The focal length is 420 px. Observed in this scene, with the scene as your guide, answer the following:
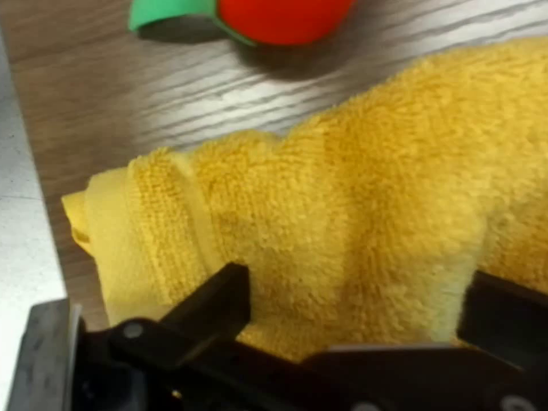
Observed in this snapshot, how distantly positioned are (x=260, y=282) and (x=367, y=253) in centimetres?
3.5

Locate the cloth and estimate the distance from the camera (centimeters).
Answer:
[321,217], 12.0 centimeters

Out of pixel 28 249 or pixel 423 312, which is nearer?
pixel 423 312

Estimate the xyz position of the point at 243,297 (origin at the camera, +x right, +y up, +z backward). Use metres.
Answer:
(-0.009, -0.029, -0.129)

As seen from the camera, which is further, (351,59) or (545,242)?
(351,59)

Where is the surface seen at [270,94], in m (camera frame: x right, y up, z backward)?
(-0.001, 0.039, -0.149)

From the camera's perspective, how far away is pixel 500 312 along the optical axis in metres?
0.114

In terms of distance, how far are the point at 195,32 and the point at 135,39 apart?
0.024 m

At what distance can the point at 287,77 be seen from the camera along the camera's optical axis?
0.485 feet

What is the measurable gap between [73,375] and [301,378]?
0.047 m

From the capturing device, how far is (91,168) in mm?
159

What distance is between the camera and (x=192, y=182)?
5.02 inches

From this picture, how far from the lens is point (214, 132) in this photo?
152 millimetres

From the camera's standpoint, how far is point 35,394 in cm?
8.0

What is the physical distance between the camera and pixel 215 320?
117 millimetres

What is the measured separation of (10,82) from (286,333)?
3.289 feet

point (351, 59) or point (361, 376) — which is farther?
point (351, 59)

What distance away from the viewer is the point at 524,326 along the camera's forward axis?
0.359ft
